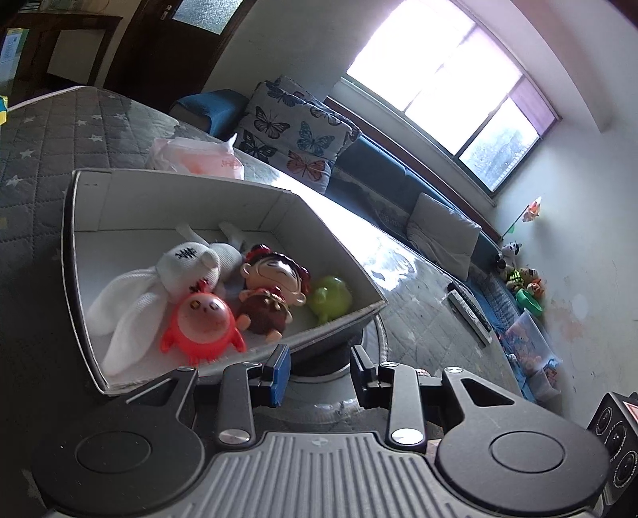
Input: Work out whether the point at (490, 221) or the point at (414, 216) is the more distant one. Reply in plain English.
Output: That would be the point at (490, 221).
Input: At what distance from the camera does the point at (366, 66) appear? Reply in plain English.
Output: Roughly 2.09 metres.
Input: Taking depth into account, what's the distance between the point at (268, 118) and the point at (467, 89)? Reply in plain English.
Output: About 2.00 metres.
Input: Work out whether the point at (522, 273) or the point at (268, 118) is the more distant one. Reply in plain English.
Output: It's the point at (522, 273).
